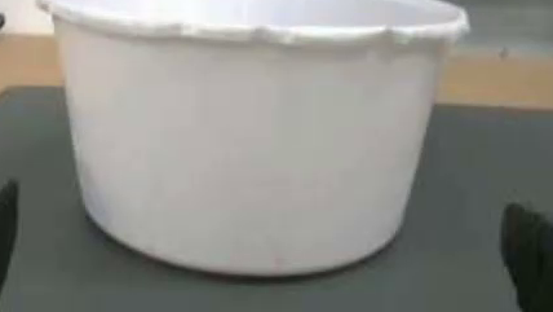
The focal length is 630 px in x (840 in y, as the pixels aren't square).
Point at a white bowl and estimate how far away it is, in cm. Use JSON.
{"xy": [250, 108], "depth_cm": 27.1}
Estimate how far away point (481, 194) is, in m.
0.432
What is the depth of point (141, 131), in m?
0.285
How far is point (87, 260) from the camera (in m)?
0.329
